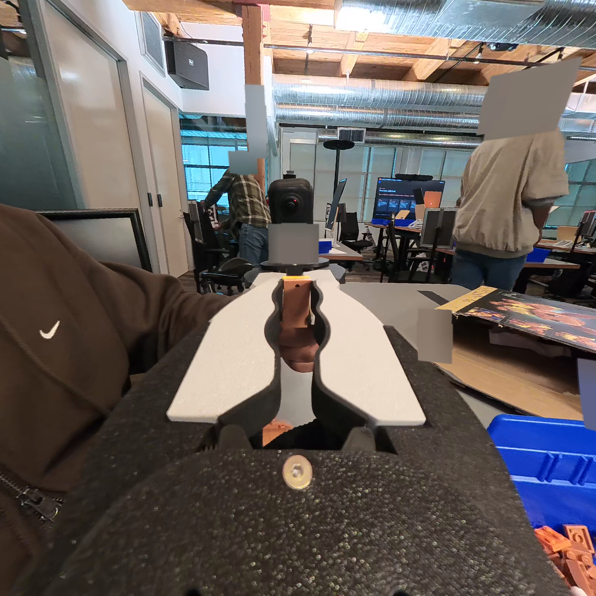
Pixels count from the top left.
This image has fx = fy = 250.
**Question:** How much distance separates the camera from the desk at (x=380, y=295)? Measure in centimetres.
**Answer:** About 77 cm.

**Question:** How much distance separates the camera from the flattened printed box at (x=532, y=309)? Measure in centimetres.
**Answer:** About 47 cm.

**Question:** How much distance separates the camera from the point at (x=544, y=302)? Measure in centimetres.
**Answer:** About 51 cm.

**Question:** How much distance separates the camera from the brown cardboard sheet at (x=503, y=380)? Measure in centimetres.
**Answer:** About 38 cm.

**Question:** How much distance separates the camera from the point at (x=534, y=214)? Measure in centimetres.
**Answer:** About 118 cm.

**Question:** How much distance separates the camera from the point at (x=34, y=93)? Measure in centimetres.
**Answer:** About 170 cm.

**Question:** depth of the point at (x=4, y=590)
Measure in centimetres.
**Answer:** 15 cm.

